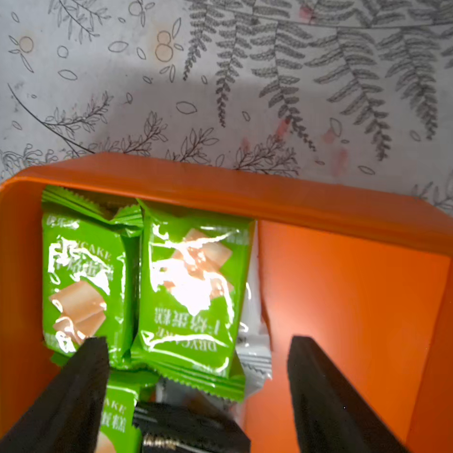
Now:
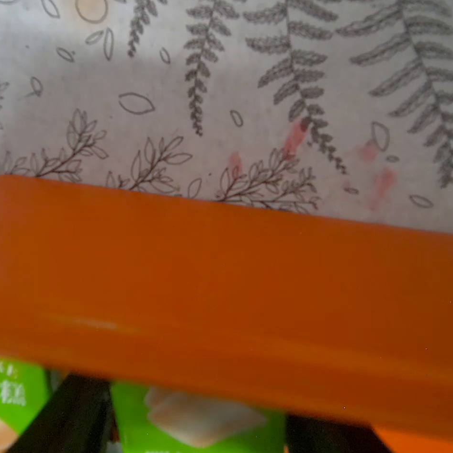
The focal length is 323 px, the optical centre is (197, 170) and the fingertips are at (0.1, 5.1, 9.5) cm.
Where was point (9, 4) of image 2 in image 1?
[118, 52]
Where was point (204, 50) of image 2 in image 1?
[227, 76]
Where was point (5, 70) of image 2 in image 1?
[112, 89]
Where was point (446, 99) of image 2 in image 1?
[375, 103]
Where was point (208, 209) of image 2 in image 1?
[228, 172]
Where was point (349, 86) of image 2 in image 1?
[314, 96]
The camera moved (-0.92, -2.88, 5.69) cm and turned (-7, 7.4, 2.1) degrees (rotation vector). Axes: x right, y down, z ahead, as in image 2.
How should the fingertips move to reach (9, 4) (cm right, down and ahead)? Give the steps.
Match in image 1: (118, 52)
Lens distortion: small
Corrected for the turn = (118, 52) rotated by (7, -7.4, -2.1) degrees = (61, 3)
Disparity in x = 61 - 9 = 52 px
Pixels from centre = 61 - 197 = -136 px
Depth = (focal length × move right - pixels from centre × move ahead) / disparity = (323 × (-0.92) - (-136) × 5.69) / 52 = (-297.16 - (-773.84)) / 52 = 476.68 / 52 = 9.2 cm
Right of the camera ≈ -5.4 cm
Down from the camera ≈ -4.4 cm
From the fingertips = (right, down, depth) - fingertips = (-5.4, -4.4, 9.2) - (0.1, 5.1, 9.5) = (-5.5, -9.5, -0.3) cm
If I closed now, would that point be between the fingertips? no
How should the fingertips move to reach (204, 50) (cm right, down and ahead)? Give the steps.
Match in image 1: (227, 76)
Lens distortion: small
Corrected for the turn = (227, 76) rotated by (7, -7.4, -2.1) degrees = (181, 31)
Disparity in x = 181 - 204 = -23 px
Pixels from centre = 181 - 197 = -16 px
Depth = (focal length × move right - pixels from centre × move ahead) / disparity = (323 × (-0.92) - (-16) × 5.69) / (-23) = (-297.16 - (-91.04)) / (-23) = -206.12 / (-23) = 9.0 cm
Right of the camera ≈ 0.2 cm
Down from the camera ≈ -3.1 cm
From the fingertips = (right, down, depth) - fingertips = (0.2, -3.1, 9.0) - (0.1, 5.1, 9.5) = (0.1, -8.2, -0.5) cm
If I closed now, would that point be between the fingertips? no
